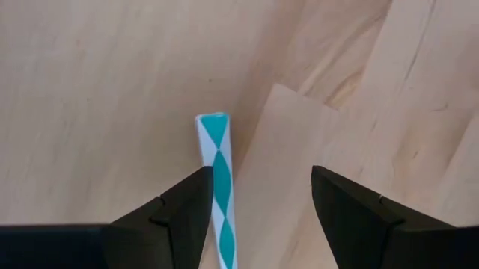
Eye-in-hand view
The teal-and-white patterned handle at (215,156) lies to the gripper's left.
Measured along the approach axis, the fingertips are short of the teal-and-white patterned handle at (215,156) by 0.011 m.
